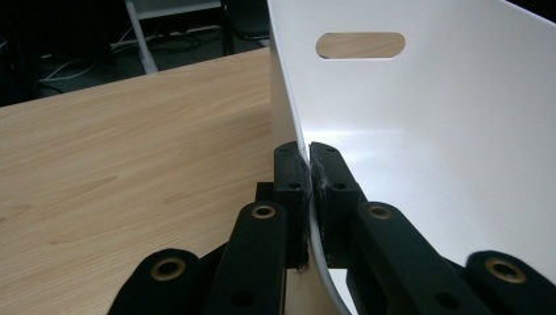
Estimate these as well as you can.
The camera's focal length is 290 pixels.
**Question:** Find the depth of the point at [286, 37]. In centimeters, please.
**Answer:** It's 25.4 cm away.

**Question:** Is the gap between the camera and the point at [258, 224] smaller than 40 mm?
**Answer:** no

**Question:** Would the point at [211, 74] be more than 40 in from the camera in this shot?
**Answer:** no

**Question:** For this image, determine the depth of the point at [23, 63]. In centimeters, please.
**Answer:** Somewhere near 141.0 cm.

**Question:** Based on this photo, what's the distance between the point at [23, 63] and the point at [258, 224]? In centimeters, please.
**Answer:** It comes to 190.2 cm.

